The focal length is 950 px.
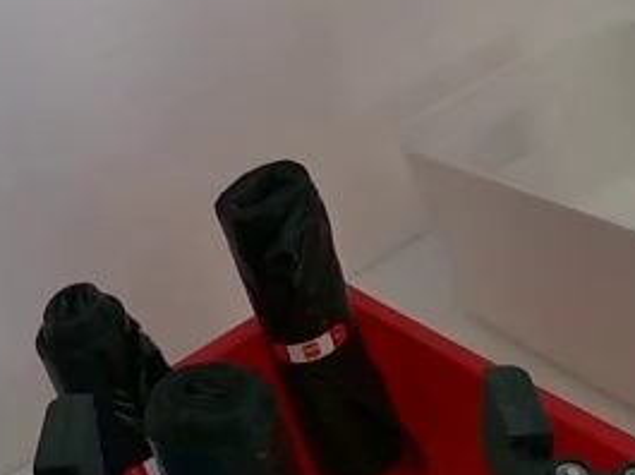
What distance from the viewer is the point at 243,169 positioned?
22.67 inches

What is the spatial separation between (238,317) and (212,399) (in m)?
0.317

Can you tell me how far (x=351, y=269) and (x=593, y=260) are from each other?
0.768 ft

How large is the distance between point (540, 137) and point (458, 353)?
0.211m

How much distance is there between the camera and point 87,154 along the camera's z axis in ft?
1.700

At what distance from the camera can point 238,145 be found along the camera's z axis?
56.9 cm

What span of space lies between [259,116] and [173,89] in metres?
0.061

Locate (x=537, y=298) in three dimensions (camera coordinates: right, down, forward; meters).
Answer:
(0.109, 0.029, 0.489)

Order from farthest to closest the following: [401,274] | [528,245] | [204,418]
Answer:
[401,274] > [528,245] > [204,418]

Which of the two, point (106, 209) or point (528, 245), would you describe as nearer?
point (528, 245)

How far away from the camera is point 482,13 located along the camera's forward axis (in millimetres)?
642

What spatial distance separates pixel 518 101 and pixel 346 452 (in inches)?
9.75

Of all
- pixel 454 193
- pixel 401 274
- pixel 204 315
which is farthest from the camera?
pixel 401 274

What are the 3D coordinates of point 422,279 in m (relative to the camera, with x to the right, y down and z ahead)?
(0.067, 0.026, 0.624)

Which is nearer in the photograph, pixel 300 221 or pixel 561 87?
pixel 300 221

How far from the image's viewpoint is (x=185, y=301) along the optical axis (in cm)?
58.0

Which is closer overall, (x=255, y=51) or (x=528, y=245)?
(x=528, y=245)

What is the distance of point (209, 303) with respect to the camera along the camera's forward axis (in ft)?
1.939

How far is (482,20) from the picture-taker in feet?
2.114

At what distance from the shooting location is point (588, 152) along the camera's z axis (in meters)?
0.621

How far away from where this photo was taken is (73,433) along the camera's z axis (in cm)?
17.5

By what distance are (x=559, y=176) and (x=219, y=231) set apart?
22.0 cm

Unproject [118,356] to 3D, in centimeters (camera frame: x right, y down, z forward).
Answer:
(-7.6, 4.4, 36.3)
